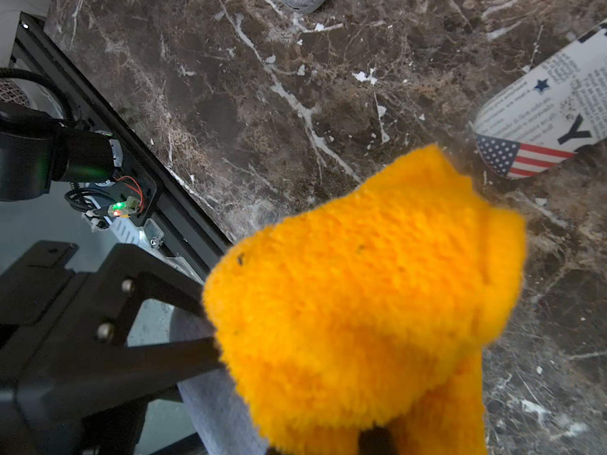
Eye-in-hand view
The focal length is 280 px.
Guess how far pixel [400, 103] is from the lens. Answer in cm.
Pixel [400, 103] sits about 24.0 cm away.
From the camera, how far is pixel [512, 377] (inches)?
Roughly 8.6 in.
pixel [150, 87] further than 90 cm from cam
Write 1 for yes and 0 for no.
0
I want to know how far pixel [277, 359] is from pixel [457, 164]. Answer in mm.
I get 220 mm.
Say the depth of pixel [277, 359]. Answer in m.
Roughly 0.068 m.
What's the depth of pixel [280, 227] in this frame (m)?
Pixel [280, 227] sits about 0.079 m away.
